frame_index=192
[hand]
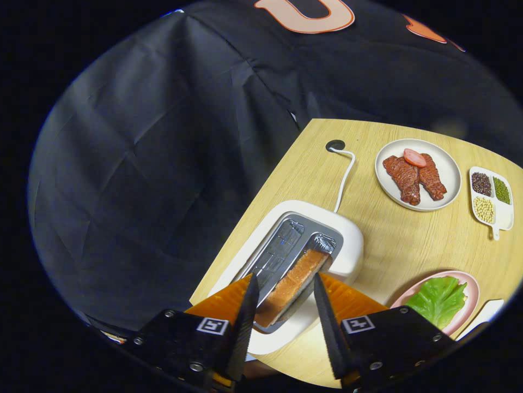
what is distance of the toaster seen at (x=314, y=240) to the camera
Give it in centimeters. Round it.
17cm.
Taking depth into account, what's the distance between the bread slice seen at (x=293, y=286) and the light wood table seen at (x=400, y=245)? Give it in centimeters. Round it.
24cm.
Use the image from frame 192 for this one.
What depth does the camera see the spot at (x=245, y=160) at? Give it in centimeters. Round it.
91cm.
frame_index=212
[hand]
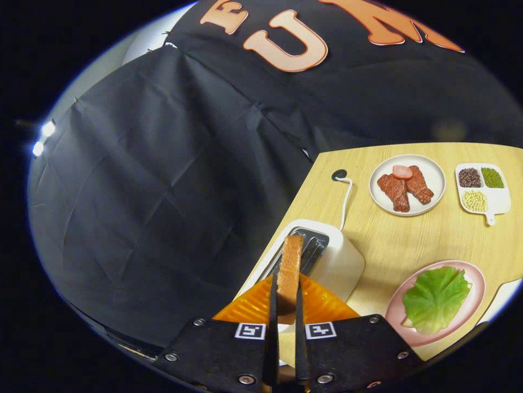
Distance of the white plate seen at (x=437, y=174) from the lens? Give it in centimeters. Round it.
27cm.
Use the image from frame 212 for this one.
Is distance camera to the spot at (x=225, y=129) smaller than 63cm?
No.
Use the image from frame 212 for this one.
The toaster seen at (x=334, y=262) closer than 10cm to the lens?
No.
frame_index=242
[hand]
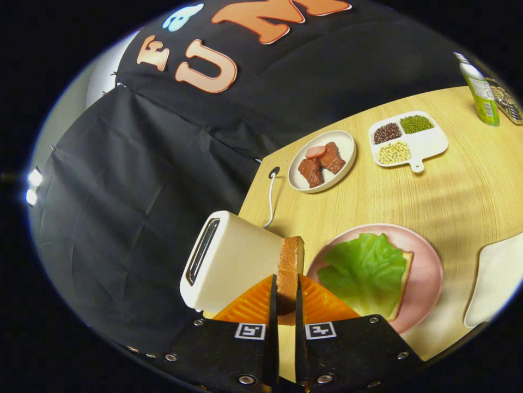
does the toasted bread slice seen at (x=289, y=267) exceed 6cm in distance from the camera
Yes.
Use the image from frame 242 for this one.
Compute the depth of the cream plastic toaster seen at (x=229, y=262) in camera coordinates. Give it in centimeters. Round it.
28cm.
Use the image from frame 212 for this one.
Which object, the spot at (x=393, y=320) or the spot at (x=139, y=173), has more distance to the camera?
The spot at (x=139, y=173).
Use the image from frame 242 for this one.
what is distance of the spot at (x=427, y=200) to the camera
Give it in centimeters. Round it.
18cm.
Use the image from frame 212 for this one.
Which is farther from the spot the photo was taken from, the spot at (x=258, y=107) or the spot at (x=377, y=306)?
The spot at (x=258, y=107).
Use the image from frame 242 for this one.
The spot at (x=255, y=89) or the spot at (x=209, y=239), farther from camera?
The spot at (x=255, y=89).
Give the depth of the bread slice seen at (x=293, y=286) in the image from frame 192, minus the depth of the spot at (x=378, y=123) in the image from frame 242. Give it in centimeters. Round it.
-19cm.
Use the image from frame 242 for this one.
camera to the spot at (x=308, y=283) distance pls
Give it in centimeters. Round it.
12cm.
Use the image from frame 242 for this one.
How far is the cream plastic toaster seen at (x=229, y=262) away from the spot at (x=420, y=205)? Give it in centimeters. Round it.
33cm.
